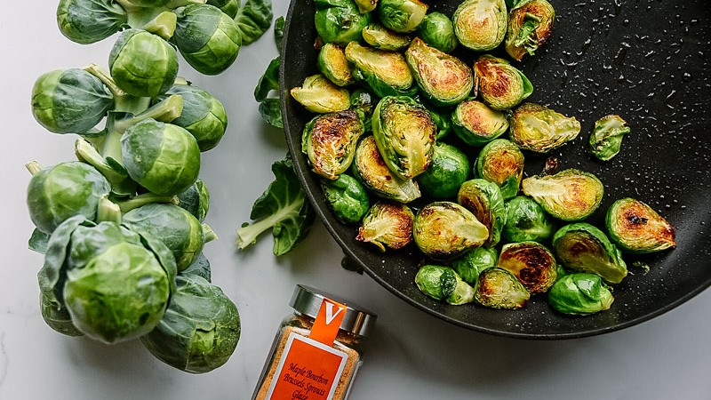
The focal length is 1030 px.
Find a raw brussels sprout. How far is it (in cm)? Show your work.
Position in the image: (195, 327)
Edge pixels: (175, 367), (217, 286)
Apparent size = √((217 − 175)² + (367 − 286)²) = 91 px
Real size ≈ 4.0 cm
Distance = focal length × real size / apparent size = 1030 × 4.0 / 91 = 45.3 cm
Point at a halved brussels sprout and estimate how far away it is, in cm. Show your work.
Position in the image: (566, 193)
Edge pixels: (522, 188), (602, 197)
Apparent size = √((602 − 522)² + (197 − 188)²) = 81 px
Real size ≈ 4.1 cm
Distance = focal length × real size / apparent size = 1030 × 4.1 / 81 = 52.1 cm
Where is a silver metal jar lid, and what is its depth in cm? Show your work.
Position in the image: (352, 315)
Edge pixels: (293, 294), (372, 325)
Apparent size = √((372 − 293)² + (325 − 294)²) = 85 px
Real size ≈ 4.3 cm
Distance = focal length × real size / apparent size = 1030 × 4.3 / 85 = 52.1 cm
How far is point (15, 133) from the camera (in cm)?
54.8
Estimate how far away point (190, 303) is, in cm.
45.6
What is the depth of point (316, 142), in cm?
50.3
